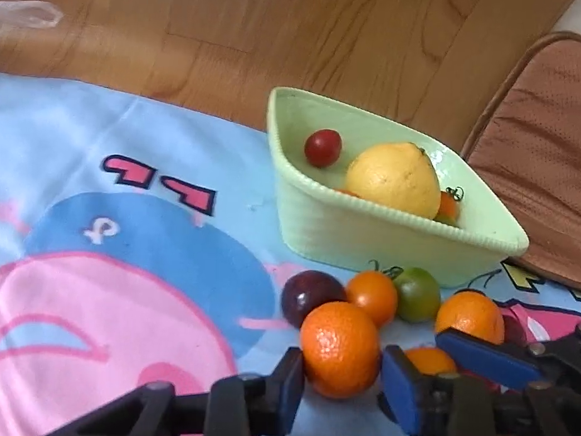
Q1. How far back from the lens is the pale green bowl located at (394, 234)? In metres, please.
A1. 0.210 m

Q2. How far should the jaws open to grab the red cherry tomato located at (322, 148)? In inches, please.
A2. 1.2 in

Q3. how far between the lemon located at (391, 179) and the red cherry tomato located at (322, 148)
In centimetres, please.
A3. 7.8 cm

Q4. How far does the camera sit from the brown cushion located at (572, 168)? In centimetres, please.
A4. 44.9 cm

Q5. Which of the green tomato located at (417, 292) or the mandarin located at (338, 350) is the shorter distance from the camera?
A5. The mandarin

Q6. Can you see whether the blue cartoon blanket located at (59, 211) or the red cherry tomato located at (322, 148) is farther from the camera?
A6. The red cherry tomato

